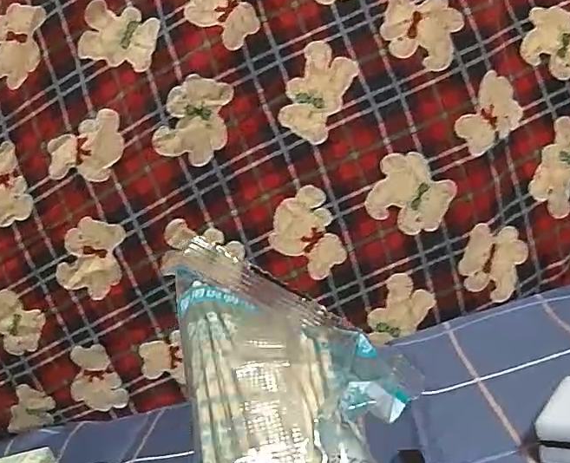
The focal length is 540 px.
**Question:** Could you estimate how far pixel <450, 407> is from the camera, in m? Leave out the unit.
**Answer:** 0.321

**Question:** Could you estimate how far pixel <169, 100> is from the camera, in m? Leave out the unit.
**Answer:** 0.429

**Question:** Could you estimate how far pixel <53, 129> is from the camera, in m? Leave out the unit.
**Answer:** 0.431

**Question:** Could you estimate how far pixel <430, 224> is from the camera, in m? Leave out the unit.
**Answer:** 0.447

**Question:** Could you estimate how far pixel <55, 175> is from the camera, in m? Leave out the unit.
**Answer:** 0.436

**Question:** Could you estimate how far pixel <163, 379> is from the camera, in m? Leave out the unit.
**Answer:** 0.482

